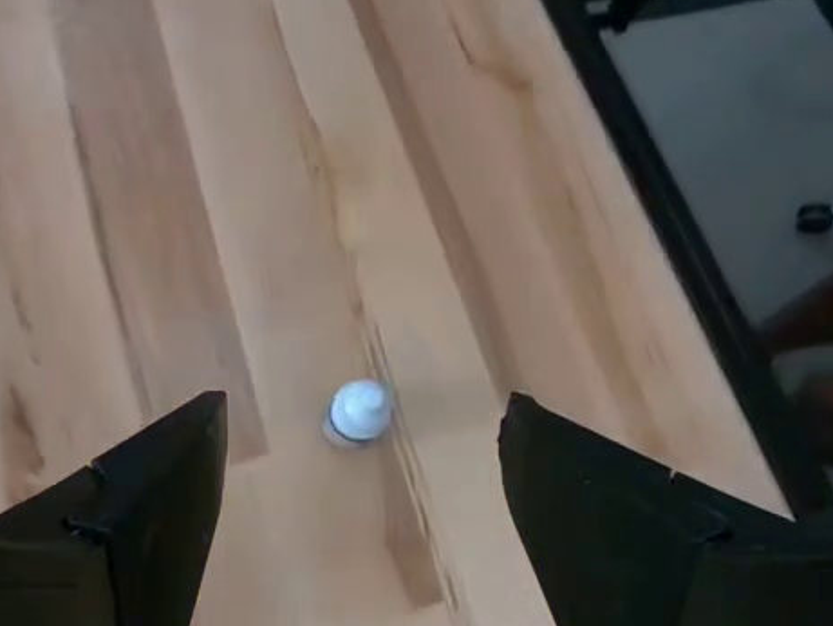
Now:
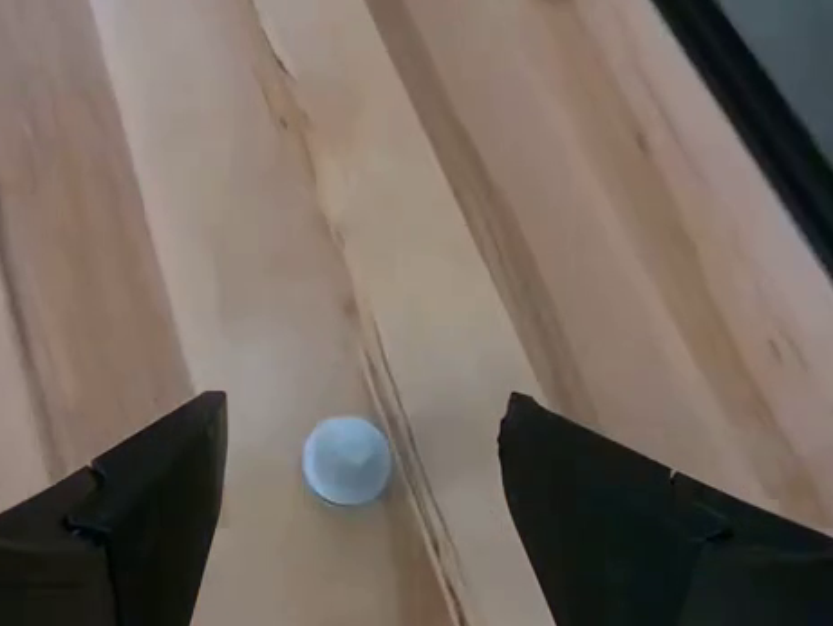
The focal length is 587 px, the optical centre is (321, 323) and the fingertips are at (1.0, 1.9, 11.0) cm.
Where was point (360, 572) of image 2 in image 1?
[359, 494]
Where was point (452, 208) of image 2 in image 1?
[435, 244]
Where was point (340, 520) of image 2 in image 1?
[346, 460]
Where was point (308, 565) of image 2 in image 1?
[323, 489]
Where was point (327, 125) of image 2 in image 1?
[348, 177]
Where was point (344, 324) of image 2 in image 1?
[353, 320]
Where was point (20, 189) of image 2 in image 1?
[116, 203]
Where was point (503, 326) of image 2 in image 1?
[464, 327]
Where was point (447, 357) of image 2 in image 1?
[425, 347]
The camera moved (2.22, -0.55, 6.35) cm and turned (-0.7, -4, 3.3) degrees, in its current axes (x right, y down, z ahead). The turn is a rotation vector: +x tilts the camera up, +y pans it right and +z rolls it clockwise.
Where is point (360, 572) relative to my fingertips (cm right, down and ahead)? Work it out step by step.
Match in image 1: (359, 494)
Lens distortion: small
Without the rotation = (359, 494) rotated by (0.7, 4, -3.3) degrees = (410, 484)
Disparity in y = 484 - 572 = -88 px
Pixels from centre = 484 - 323 = 161 px
Depth = (focal length * move down - pixels from centre * move ahead) / disparity = (587 * (-0.55) - 161 * 6.35) / (-88) = (-322.85 - 1022.35) / (-88) = -1345.2 / (-88) = 15.3 cm
Right of the camera = (x - centre x) * depth / focal length = (360 - 321) * 15.3 / 587 = 1.0 cm
Down from the camera = (y - centre y) * depth / focal length = (572 - 323) * 15.3 / 587 = 6.5 cm
From the fingertips = (right, down, depth) - fingertips = (1.0, 6.5, 15.3) - (1.0, 1.9, 11.0) = (0.0, 4.6, 4.3) cm
Between the fingers? no
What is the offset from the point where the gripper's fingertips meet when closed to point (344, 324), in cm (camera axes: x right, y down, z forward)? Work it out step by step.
Match in image 1: (353, 320)
Lens distortion: small
Without the rotation = (353, 320) rotated by (0.7, 4, -3.3) degrees = (394, 310)
Disparity in x = 394 - 344 = 50 px
Pixels from centre = 394 - 321 = 73 px
Depth = (focal length * move right - pixels from centre * move ahead) / disparity = (587 * 2.22 - 73 * 6.35) / 50 = (1303.14 - 463.55) / 50 = 839.59 / 50 = 16.8 cm
Right of the camera = (x - centre x) * depth / focal length = (344 - 321) * 16.8 / 587 = 0.7 cm
Down from the camera = (y - centre y) * depth / focal length = (324 - 323) * 16.8 / 587 = 0.0 cm
From the fingertips = (right, down, depth) - fingertips = (0.7, 0.0, 16.8) - (1.0, 1.9, 11.0) = (-0.3, -1.9, 5.8) cm
Between the fingers? no
